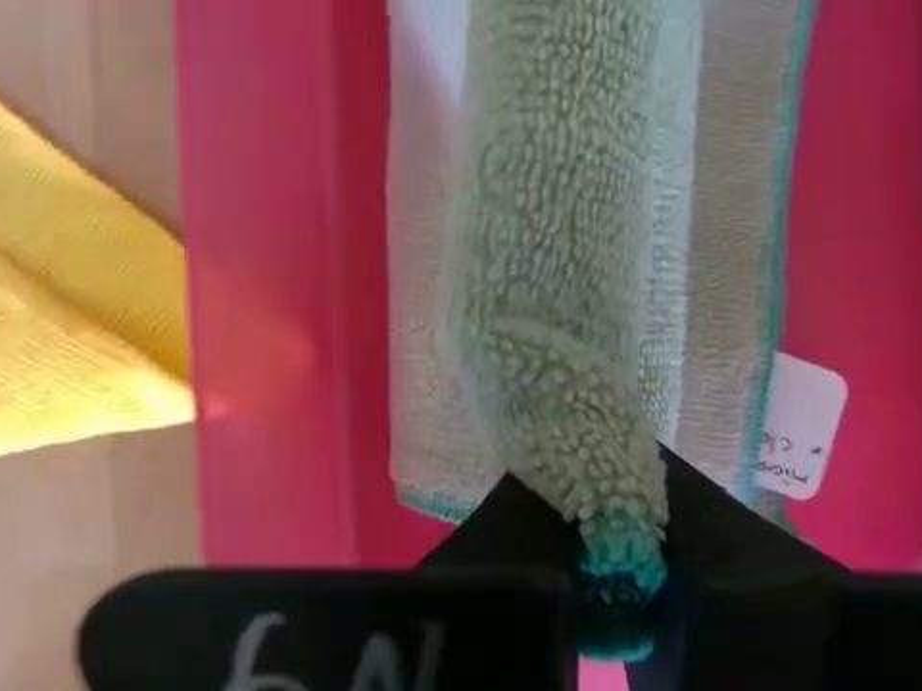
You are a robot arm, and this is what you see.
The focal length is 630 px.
Operator: What's the physical length of the white label at (807, 400)? Answer in a sentence.
Robot: End to end, the white label at (807, 400) spans about 36 millimetres.
Operator: Straight-line distance, the yellow towel at (43, 271) to the white label at (807, 400)? Answer in a sentence.
Robot: A straight line from the yellow towel at (43, 271) to the white label at (807, 400) would be 209 millimetres long.
Operator: Would you mind estimating how wide the white label at (807, 400) is? Tell me briefly.
Robot: Width-wise, the white label at (807, 400) comes in at 19 millimetres.
Operator: How far back from the lens is the white label at (807, 400)? Answer in a sentence.
Robot: From the lens, the white label at (807, 400) is about 172 millimetres away.
